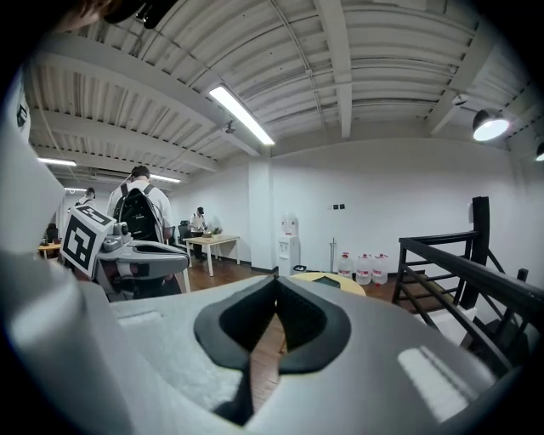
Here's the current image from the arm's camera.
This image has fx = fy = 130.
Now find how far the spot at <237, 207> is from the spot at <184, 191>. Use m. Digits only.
3.06
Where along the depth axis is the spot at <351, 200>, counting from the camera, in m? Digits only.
2.05
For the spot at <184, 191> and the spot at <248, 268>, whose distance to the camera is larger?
spot at <184, 191>
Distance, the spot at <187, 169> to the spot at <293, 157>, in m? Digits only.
3.72
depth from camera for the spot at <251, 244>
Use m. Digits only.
2.71
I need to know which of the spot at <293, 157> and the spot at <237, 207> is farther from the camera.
spot at <237, 207>
